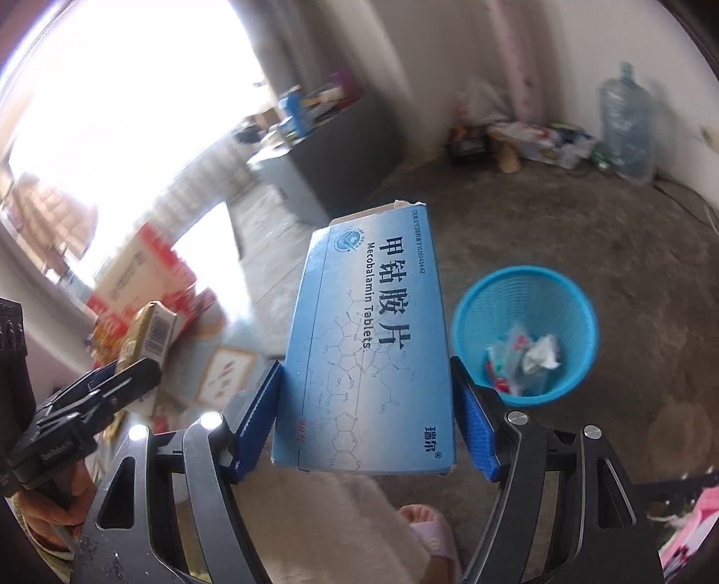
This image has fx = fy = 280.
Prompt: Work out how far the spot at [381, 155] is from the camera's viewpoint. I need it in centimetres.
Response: 115.1 cm.

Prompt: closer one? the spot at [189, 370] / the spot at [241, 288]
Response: The spot at [189, 370].

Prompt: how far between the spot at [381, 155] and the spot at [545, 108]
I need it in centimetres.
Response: 88.6 cm.

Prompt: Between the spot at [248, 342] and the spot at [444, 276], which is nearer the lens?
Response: The spot at [248, 342].

